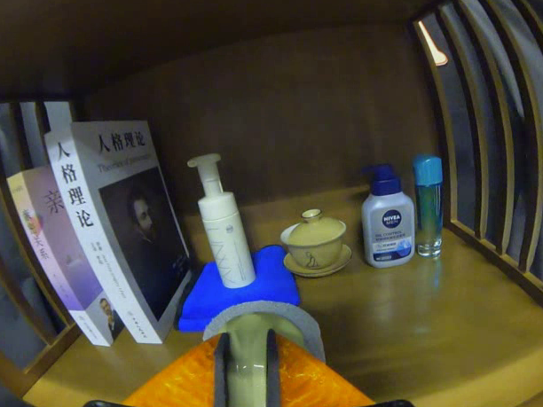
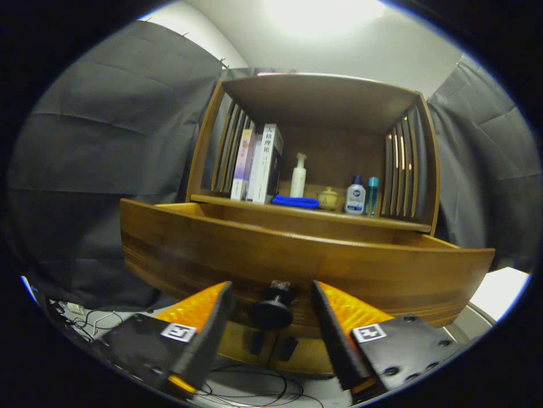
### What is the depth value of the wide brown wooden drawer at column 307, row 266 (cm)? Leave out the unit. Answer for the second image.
13.5

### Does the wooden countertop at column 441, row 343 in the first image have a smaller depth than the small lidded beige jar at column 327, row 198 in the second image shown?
Yes.

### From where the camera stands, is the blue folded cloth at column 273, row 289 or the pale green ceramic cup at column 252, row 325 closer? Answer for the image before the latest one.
pale green ceramic cup

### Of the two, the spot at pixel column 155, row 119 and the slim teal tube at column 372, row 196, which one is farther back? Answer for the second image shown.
spot at pixel column 155, row 119

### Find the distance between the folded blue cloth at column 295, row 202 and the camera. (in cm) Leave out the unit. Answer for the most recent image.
52.9

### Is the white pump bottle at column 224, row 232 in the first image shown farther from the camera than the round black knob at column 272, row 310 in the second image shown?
Yes.

